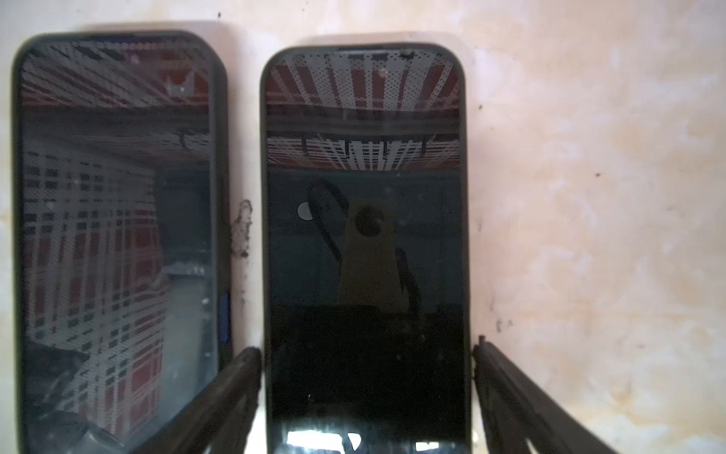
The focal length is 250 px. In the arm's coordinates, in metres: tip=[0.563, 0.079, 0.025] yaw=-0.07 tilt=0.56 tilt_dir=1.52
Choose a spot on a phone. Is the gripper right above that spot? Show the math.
Phone: pixel (369, 377)
Going straight down, the gripper lands at: (364, 366)
Gap right in the picture ≈ 0.002 m
Gap up in the picture ≈ -0.002 m
Picture right, in the arm's axes = (cos(yaw), sin(yaw)) = (cos(-0.07), sin(-0.07)) = (0.998, -0.070)
Picture up, in the arm's axes = (-sin(yaw), cos(yaw)) = (0.070, 0.998)
Move = gap right × picture right + gap up × picture up = 0.002 × (0.998, -0.070) + (-0.002) × (0.070, 0.998) = (0.002, -0.002) m
New position = tip + move = (0.563, 0.079) + (0.002, -0.002) = (0.565, 0.077) m
Distance to move = √(0.002² + (-0.002)²) = 0.003 m
Lined up (within 0.02 m)? 0.003 < 0.02, so yes
